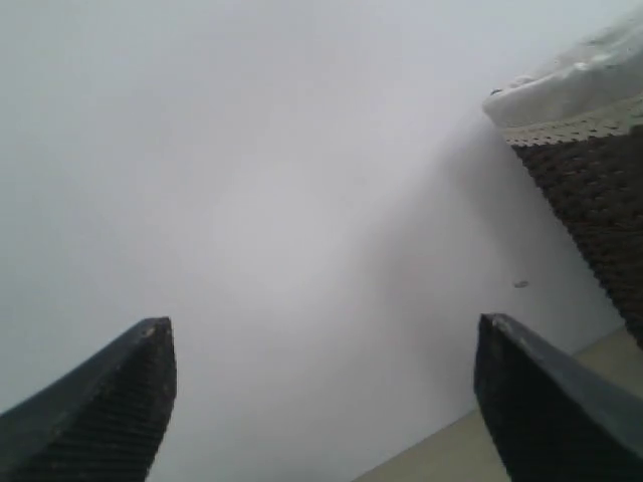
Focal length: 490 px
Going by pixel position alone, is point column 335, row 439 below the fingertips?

Yes.

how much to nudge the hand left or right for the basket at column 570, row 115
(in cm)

For the basket at column 570, row 115: 20.7 centimetres to the right.

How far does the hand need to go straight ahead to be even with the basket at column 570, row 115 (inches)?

Close to 12.5 inches.

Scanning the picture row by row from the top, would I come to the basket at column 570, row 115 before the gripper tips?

Yes.

